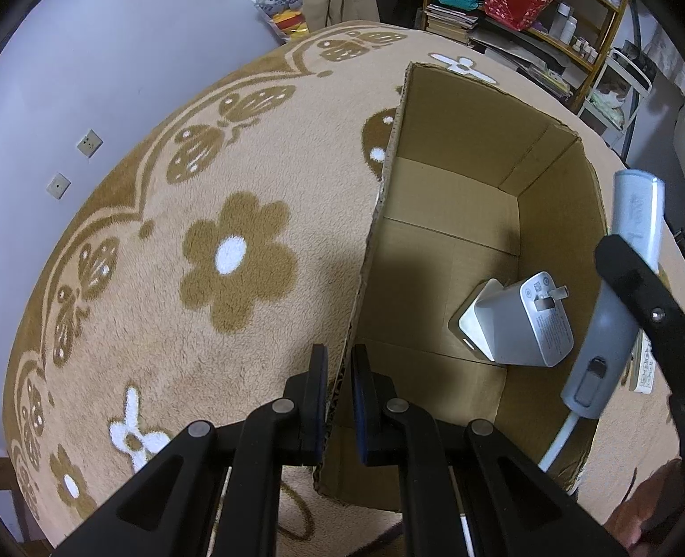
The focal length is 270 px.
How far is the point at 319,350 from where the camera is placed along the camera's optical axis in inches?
4.25

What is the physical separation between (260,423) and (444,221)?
0.680 feet

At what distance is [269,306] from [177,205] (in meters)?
0.158

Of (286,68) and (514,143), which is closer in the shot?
(514,143)

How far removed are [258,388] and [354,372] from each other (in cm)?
12.4

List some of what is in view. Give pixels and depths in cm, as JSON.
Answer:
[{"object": "white plug adapter", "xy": [516, 325], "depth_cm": 13.2}, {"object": "cardboard box", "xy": [560, 241], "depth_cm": 15.3}, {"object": "beige carpet", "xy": [166, 268], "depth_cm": 21.9}]

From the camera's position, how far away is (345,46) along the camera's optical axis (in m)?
0.336

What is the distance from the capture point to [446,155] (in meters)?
0.212

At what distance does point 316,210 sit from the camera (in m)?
0.227

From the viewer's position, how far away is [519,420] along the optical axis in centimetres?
14.7

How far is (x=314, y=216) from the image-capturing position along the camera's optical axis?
0.225 m

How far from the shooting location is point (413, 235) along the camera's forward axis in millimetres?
216

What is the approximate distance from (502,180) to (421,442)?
0.243 metres

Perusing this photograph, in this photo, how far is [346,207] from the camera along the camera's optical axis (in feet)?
0.741

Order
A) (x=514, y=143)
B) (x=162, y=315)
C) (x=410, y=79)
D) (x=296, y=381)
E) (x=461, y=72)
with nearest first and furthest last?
(x=296, y=381) → (x=410, y=79) → (x=514, y=143) → (x=162, y=315) → (x=461, y=72)

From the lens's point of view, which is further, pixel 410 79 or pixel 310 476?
pixel 310 476

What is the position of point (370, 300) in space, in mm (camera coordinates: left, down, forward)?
(-21, 16, 203)

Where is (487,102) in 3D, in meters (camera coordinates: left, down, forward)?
(-0.101, -0.122, 0.142)
